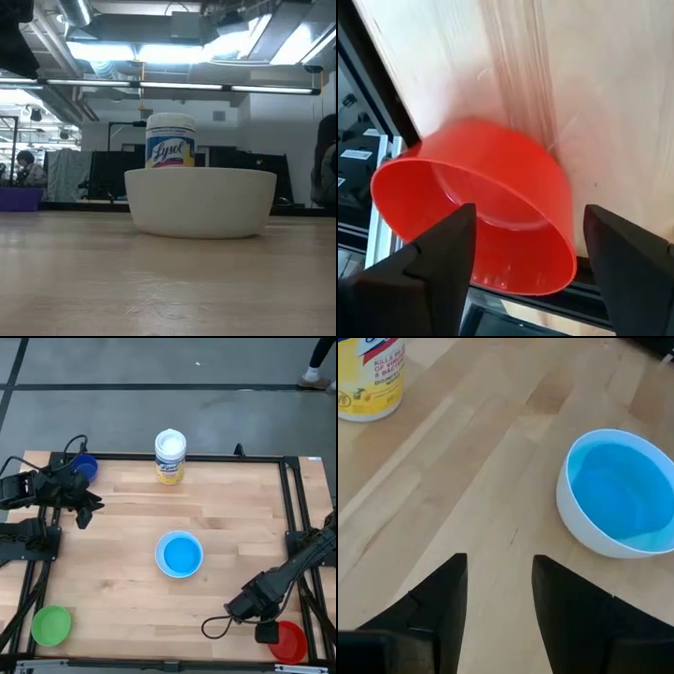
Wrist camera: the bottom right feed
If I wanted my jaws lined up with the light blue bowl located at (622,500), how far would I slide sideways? Roughly 17.9 cm to the right.
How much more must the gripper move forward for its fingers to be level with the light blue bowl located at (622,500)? The light blue bowl located at (622,500): 28.5 cm.
